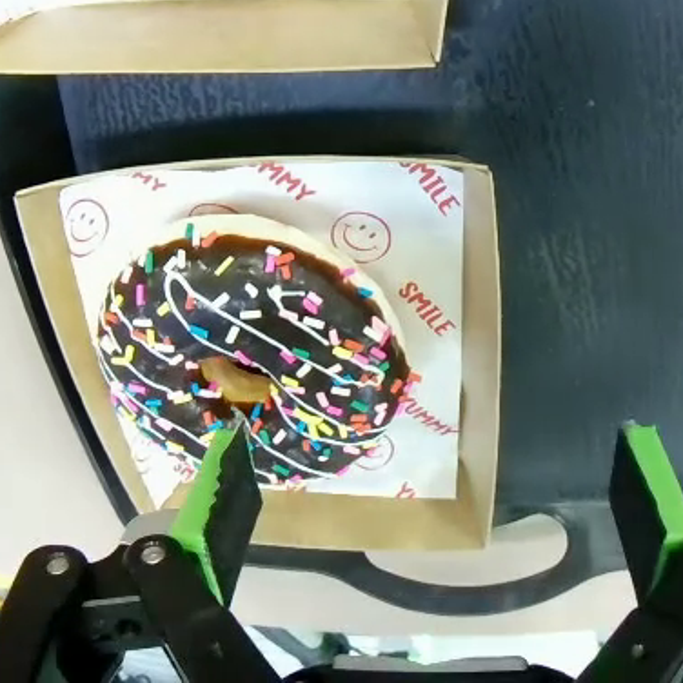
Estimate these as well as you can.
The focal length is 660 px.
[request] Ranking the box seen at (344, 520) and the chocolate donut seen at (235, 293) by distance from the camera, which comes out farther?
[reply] the box
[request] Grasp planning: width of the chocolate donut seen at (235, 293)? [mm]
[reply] approx. 88 millimetres
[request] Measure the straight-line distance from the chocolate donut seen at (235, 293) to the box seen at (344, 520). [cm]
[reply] approx. 10.8 centimetres
